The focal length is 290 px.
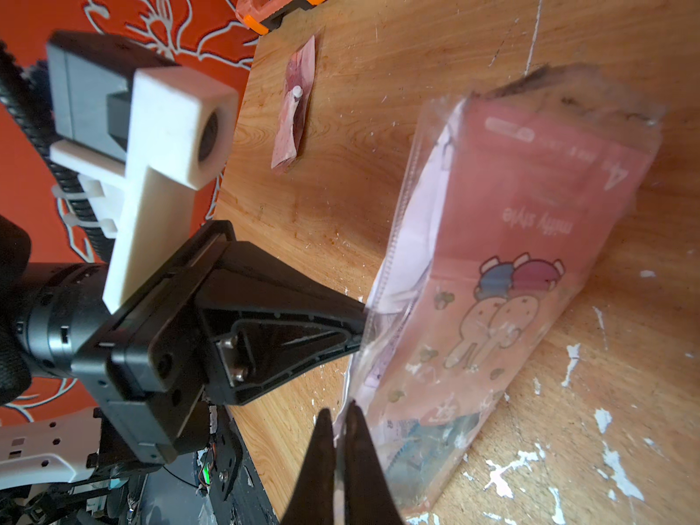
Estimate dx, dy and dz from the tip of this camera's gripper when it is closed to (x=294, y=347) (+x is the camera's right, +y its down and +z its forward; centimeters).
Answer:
(-2.5, -1.0, 4.6)

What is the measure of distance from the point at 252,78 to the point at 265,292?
581mm

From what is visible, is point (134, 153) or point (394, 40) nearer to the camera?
point (134, 153)

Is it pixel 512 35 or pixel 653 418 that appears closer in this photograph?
pixel 653 418

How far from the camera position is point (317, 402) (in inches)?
11.33

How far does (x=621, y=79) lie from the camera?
0.15 metres

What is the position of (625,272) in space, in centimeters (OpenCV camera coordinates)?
(13.1, 0.5, 14.4)

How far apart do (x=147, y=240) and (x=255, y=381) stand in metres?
0.07

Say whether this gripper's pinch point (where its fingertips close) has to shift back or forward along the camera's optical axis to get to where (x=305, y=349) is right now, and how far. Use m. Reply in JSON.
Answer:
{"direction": "forward", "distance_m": 0.045}

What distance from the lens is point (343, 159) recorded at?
0.32 m

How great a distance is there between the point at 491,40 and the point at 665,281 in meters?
0.18

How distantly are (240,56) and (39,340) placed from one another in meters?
0.65

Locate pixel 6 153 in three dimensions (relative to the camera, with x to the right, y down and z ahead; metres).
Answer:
(-0.546, -0.161, 0.444)

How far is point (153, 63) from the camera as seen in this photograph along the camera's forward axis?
0.09 metres

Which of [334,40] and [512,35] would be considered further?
[334,40]

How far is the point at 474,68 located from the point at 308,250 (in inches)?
8.71

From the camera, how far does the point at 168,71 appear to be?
94 mm

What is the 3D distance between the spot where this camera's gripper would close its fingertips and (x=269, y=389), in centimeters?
5.7

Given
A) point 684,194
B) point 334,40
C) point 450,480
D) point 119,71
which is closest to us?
point 119,71

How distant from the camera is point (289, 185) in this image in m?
0.40

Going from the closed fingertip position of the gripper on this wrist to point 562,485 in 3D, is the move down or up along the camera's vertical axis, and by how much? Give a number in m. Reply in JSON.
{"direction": "down", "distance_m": 0.054}

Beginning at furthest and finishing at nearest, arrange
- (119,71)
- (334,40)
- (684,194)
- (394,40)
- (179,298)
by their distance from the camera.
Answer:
(334,40) → (394,40) → (684,194) → (179,298) → (119,71)

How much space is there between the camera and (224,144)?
106 millimetres

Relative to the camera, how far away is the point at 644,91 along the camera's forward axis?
148mm

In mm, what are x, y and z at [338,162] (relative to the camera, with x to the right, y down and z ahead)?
(-13, -102, 321)

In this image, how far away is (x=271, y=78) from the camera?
49.6 centimetres

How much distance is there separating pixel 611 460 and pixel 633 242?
0.09 meters
